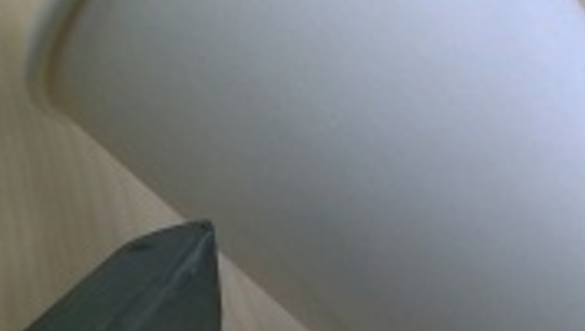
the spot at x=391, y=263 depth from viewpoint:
0.114 m
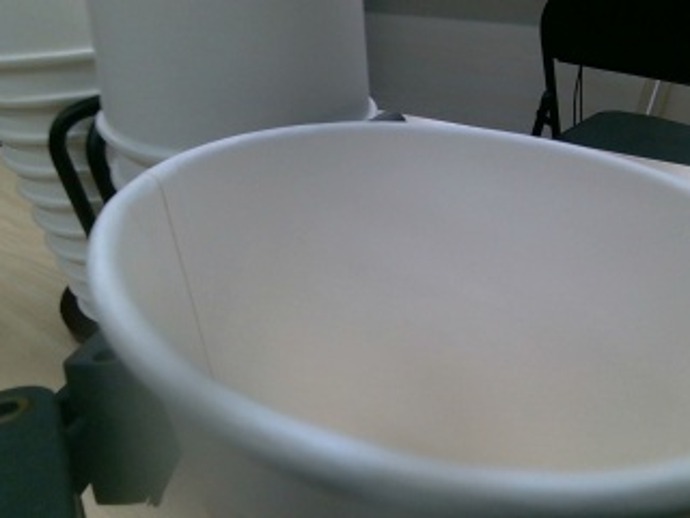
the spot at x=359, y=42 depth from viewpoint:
0.134 m
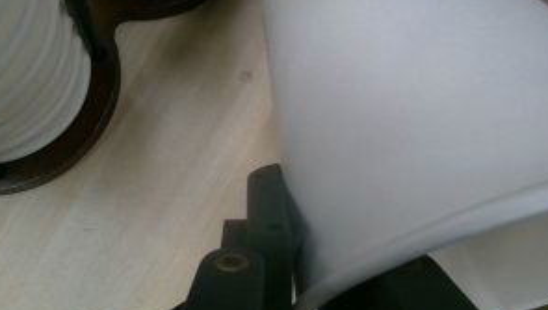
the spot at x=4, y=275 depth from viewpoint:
0.160 m
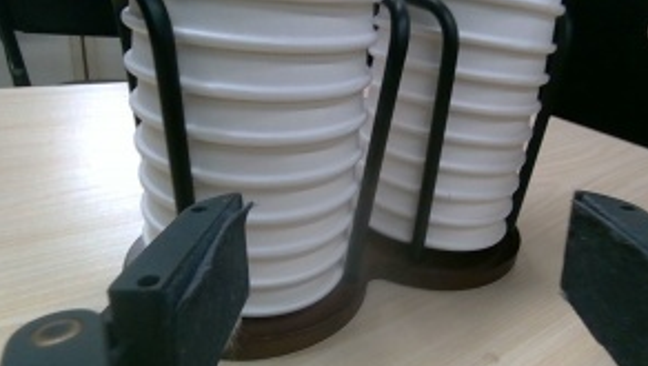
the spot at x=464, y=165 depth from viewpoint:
0.210 m
